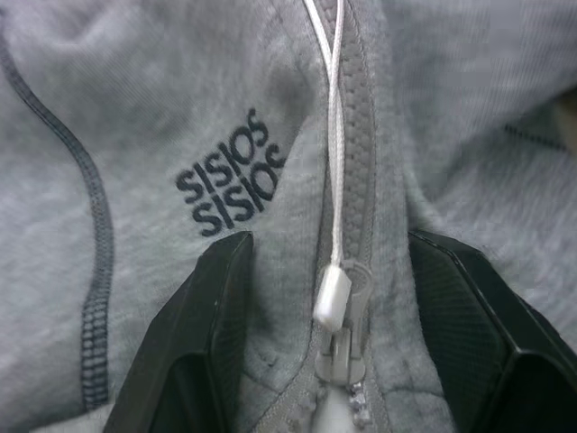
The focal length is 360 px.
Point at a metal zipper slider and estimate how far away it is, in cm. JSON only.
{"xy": [339, 363], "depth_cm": 7.9}
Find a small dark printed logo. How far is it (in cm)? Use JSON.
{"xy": [227, 187], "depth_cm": 11.0}
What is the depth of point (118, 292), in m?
0.097
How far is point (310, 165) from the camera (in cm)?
8.9
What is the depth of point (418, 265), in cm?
8.8
